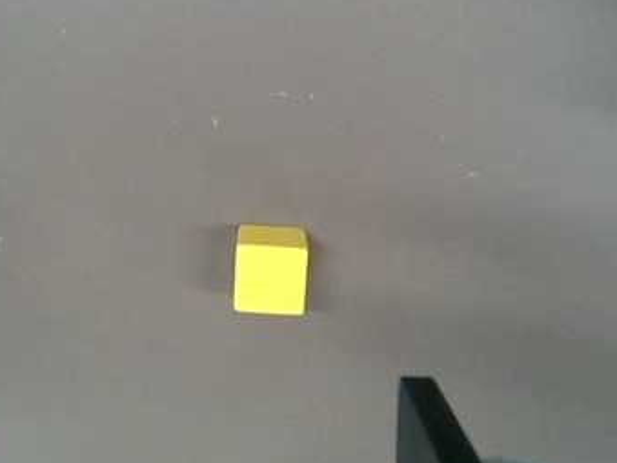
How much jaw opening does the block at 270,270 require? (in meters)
0.052 meters
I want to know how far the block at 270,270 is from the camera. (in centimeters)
49.2 centimeters
